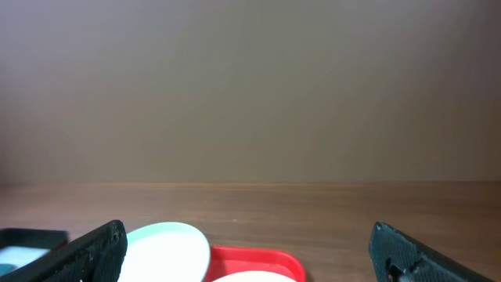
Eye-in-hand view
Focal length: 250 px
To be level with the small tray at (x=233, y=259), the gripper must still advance 21.2 cm.
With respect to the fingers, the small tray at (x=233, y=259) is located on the left.
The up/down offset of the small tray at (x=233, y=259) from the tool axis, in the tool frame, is 26.5 cm down.
